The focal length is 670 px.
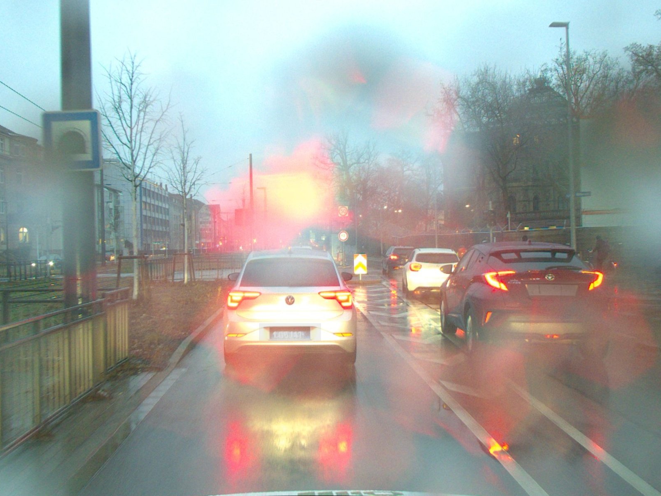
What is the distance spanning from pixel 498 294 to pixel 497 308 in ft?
0.58

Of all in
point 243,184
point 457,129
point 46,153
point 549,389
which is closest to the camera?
point 46,153

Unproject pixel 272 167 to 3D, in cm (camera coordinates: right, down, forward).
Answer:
(-67, -89, 767)

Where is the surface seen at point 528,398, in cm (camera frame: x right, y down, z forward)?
(239, 172, 810)

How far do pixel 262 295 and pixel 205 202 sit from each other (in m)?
1.26

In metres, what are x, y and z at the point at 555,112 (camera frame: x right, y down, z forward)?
(2.74, -1.57, 8.20)

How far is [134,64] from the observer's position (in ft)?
22.8

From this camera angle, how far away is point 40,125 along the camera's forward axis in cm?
683

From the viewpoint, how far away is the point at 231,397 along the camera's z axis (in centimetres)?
761

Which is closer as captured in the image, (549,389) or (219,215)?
(219,215)

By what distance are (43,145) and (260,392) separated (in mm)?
3485

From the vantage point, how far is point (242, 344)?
7.77 m

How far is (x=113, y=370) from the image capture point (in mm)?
7045

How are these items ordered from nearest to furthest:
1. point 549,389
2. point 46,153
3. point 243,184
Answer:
point 46,153 < point 243,184 < point 549,389

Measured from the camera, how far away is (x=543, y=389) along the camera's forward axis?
8.14 meters

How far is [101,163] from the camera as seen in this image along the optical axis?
6921 millimetres

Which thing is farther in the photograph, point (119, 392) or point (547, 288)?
point (547, 288)

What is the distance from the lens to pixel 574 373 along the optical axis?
317 inches

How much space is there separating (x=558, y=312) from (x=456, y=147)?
173 ft

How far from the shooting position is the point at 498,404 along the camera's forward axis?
27.0 feet

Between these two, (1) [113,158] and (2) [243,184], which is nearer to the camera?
(1) [113,158]

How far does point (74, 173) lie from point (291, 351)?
304cm

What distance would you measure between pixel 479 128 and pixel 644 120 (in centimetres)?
1645
